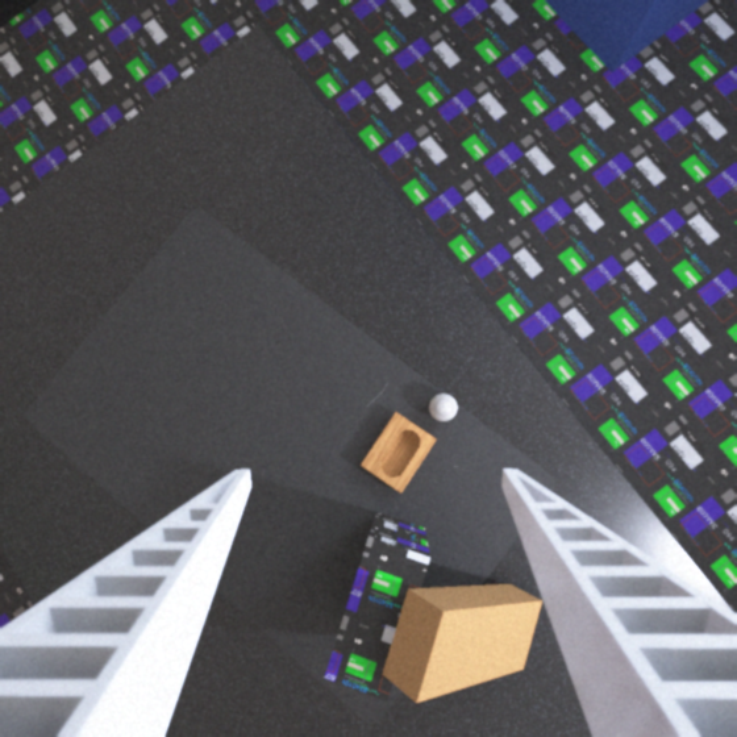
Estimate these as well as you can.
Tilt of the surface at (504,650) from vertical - 40 degrees
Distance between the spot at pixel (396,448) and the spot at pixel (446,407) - 6.6 centimetres
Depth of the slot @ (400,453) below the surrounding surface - 1.3 centimetres
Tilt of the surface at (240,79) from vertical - 90 degrees
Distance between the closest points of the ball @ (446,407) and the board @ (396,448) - 1.6 centimetres
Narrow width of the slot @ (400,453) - 2.3 centimetres
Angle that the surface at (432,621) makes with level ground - 39 degrees
